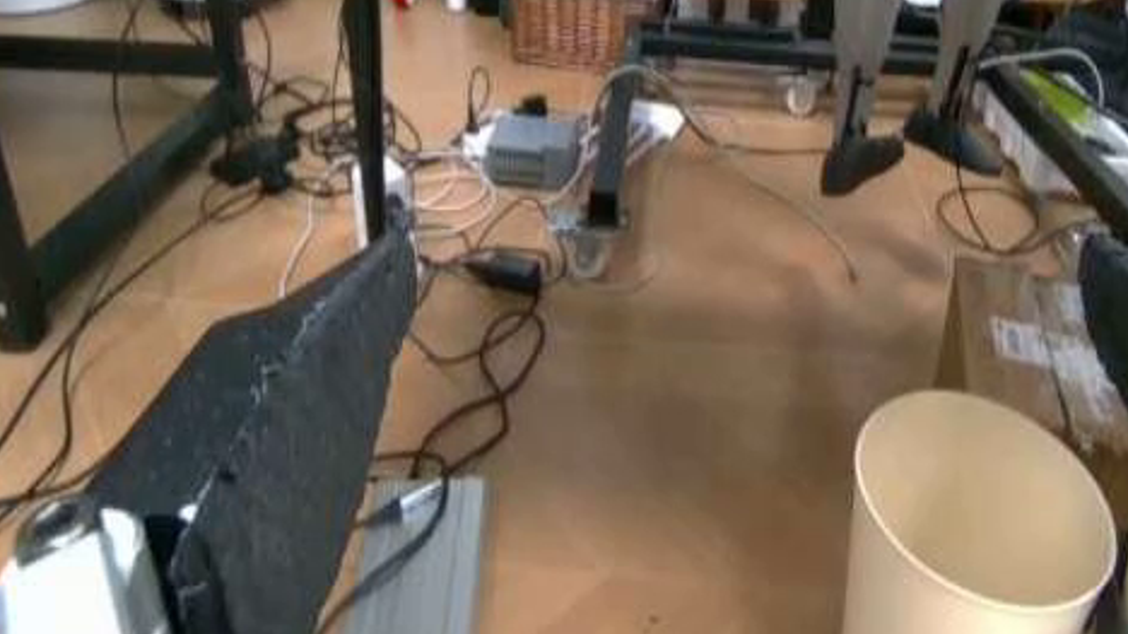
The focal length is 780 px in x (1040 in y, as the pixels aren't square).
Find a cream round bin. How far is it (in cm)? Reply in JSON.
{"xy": [979, 533], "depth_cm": 80.6}
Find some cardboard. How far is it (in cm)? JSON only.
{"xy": [1018, 348], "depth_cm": 95.5}
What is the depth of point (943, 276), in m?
1.499
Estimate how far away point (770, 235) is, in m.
1.577
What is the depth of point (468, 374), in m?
1.212
